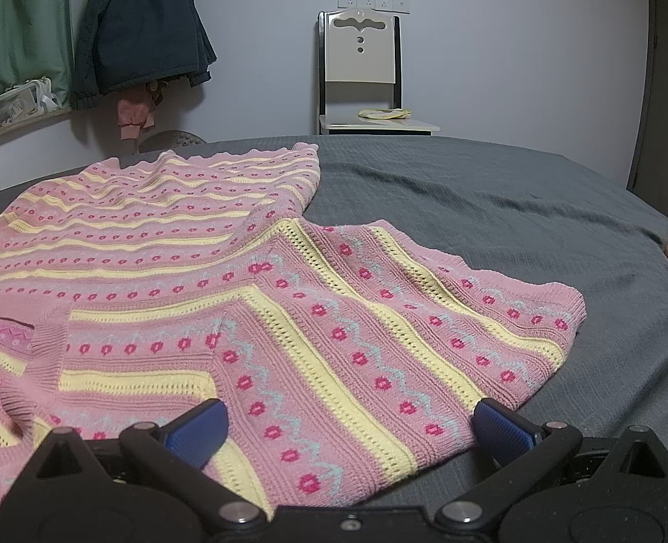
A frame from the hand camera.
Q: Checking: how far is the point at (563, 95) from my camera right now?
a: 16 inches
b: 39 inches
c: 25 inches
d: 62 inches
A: d
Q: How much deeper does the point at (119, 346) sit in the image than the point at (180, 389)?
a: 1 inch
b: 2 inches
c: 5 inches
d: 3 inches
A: a
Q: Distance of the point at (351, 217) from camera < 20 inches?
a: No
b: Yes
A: b
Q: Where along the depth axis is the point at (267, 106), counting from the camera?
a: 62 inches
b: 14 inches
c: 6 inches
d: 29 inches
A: a
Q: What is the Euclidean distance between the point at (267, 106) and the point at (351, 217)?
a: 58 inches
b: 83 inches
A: a
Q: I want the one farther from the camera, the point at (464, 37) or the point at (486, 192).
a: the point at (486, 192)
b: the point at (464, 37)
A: b
